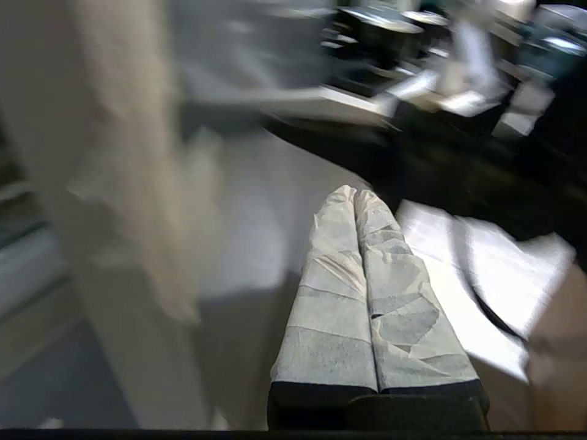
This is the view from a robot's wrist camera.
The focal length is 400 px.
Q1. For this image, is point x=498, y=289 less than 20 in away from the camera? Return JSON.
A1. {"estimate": false}

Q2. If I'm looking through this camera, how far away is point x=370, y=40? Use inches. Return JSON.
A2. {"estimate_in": 33.5}

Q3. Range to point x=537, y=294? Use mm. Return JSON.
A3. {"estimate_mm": 1432}

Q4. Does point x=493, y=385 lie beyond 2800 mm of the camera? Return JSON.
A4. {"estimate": false}

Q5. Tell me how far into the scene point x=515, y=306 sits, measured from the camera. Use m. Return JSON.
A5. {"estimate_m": 1.404}

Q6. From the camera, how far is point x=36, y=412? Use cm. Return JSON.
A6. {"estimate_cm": 41.2}

